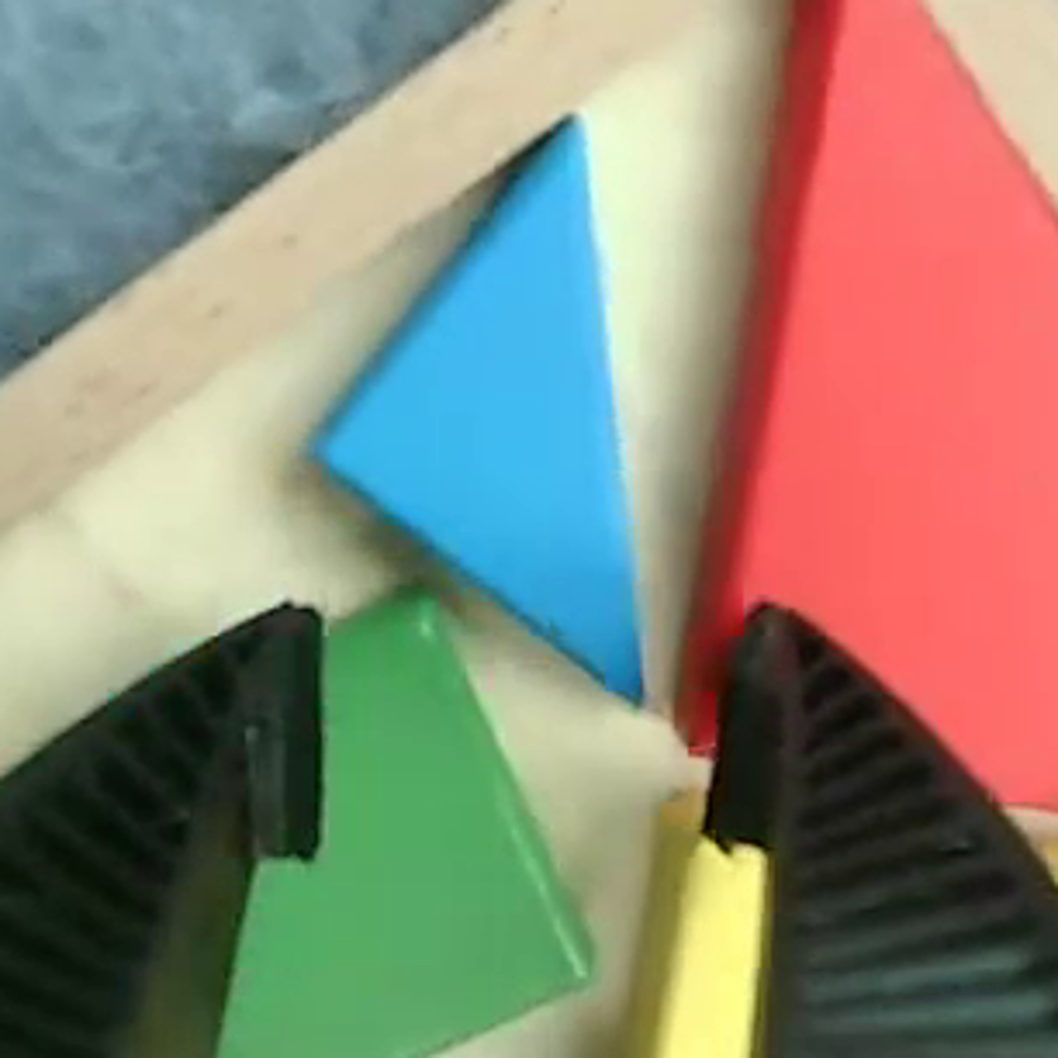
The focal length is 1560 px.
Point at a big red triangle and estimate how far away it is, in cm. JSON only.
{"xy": [973, 478], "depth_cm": 12.4}
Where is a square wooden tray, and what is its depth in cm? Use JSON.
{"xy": [112, 506], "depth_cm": 12.7}
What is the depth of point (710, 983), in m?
0.127
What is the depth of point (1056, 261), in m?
0.123
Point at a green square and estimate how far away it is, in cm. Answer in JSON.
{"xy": [433, 928], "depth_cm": 12.5}
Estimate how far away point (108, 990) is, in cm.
8.5
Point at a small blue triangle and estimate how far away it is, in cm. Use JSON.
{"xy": [471, 430], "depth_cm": 12.0}
